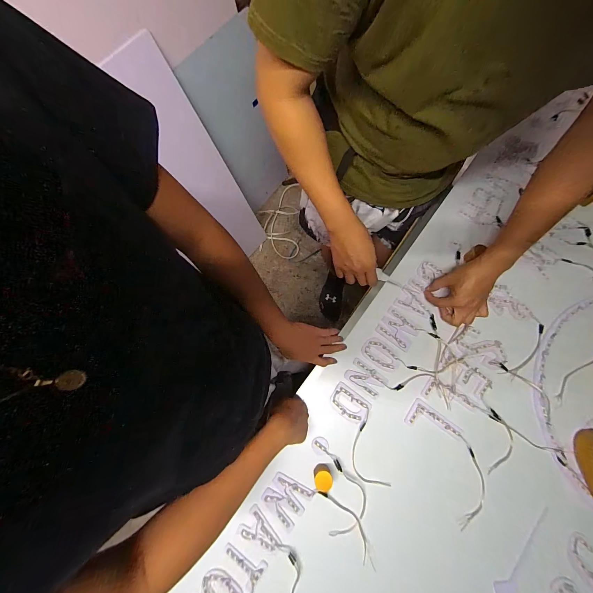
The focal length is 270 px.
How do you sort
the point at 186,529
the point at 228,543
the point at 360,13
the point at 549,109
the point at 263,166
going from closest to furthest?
the point at 360,13, the point at 186,529, the point at 228,543, the point at 549,109, the point at 263,166

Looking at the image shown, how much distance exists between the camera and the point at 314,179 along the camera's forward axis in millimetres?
458

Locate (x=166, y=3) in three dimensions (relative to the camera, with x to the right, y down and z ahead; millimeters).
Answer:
(-451, -1014, 933)

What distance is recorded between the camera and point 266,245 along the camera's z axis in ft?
5.05

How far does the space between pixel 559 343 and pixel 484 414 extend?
23.2 cm

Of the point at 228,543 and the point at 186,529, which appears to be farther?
the point at 228,543

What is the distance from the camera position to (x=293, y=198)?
160.3 centimetres

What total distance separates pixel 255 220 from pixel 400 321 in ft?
3.33

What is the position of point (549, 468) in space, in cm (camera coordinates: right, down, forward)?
(50.3, 34.1, 53.5)

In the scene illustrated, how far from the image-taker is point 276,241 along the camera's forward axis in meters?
1.53

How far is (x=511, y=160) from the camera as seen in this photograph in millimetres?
706

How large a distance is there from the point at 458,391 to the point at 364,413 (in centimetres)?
20.5

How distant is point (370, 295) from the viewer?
653 millimetres

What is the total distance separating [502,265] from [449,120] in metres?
0.28

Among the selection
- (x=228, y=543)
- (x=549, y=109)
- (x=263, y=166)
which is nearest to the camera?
(x=228, y=543)

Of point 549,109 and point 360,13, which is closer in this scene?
point 360,13

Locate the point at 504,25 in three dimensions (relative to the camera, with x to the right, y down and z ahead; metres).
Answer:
(0.217, -0.282, 0.281)

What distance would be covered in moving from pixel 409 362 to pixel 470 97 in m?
0.47

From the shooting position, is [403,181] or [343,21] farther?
[403,181]

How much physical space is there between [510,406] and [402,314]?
278 mm

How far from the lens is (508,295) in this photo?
0.61m

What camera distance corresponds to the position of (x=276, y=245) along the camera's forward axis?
153.0cm

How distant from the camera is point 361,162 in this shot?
0.56m
